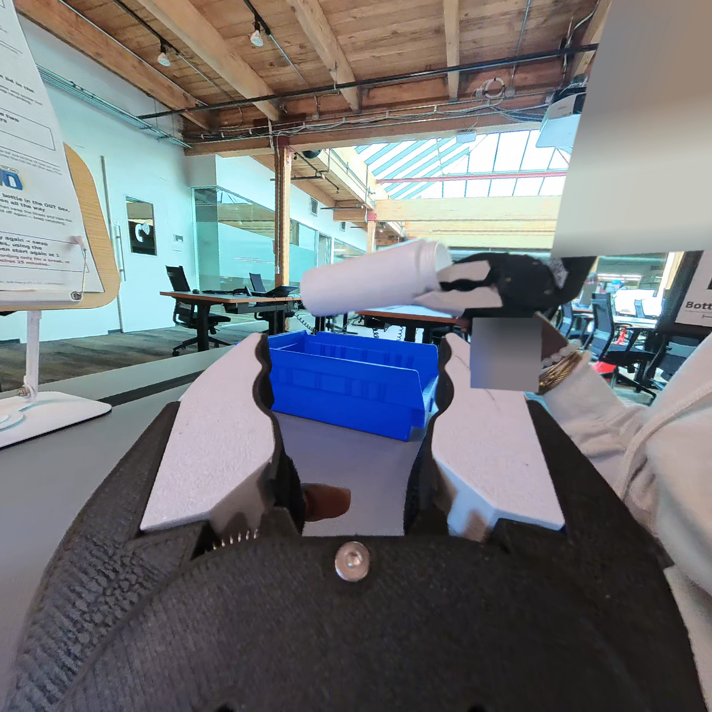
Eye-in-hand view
**Question:** Please determine whether the white bottle seen at [369, 281] is closer to the camera than point [252, 125].
**Answer:** Yes.

**Question:** Let me know the depth of point [518, 410].
**Answer:** 8.4 cm.

**Question:** From where this photo was taken, how far away is the blue bin seen at [352, 379]?
**Answer:** 39.9 cm.

